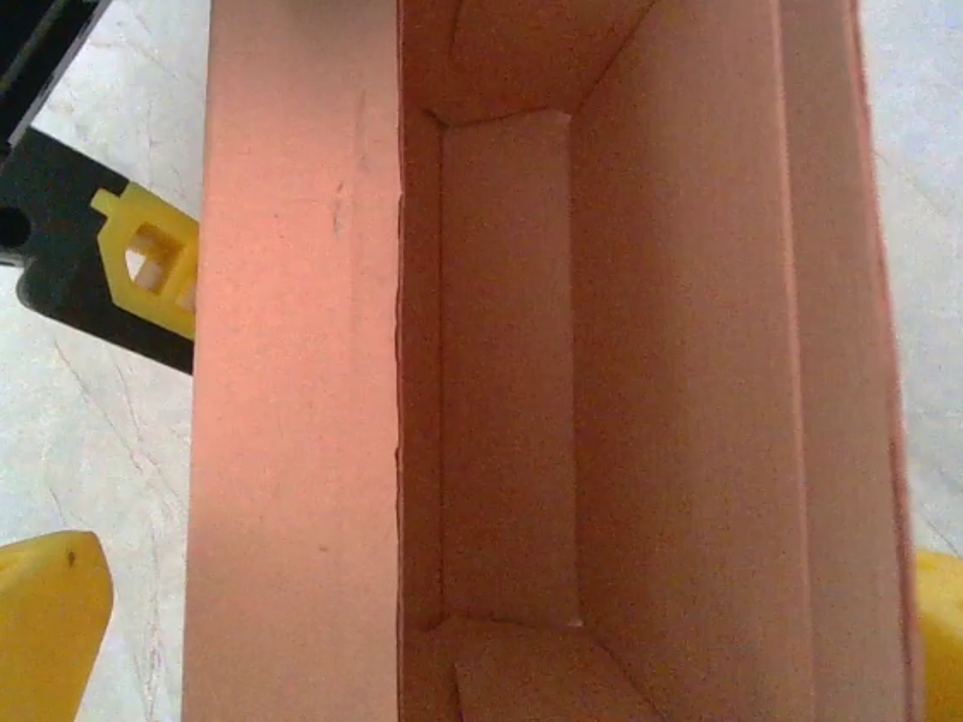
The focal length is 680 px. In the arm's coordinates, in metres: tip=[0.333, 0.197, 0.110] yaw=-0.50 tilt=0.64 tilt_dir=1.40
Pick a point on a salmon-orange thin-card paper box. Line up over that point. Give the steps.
Salmon-orange thin-card paper box: pixel (548, 439)
Where the gripper would land: (438, 566)
Offset right in the image ≈ 0.008 m
Offset up in the image ≈ 0.014 m
Image right, in the arm's axes = (cos(yaw), sin(yaw)) = (cos(-0.50), sin(-0.50)) = (0.878, -0.479)
Image up, in the arm's axes = (-sin(yaw), cos(yaw)) = (0.479, 0.878)
Move = offset right × image right + offset up × image up = 0.008 × (0.878, -0.479) + 0.014 × (0.479, 0.878) = (0.014, 0.008) m
New position = tip + move = (0.333, 0.197) + (0.014, 0.008) = (0.347, 0.205) m
Distance to move = √(0.014² + 0.008²) = 0.016 m
Lined up to begin with (within 0.02 m)? 0.016 < 0.02, so yes
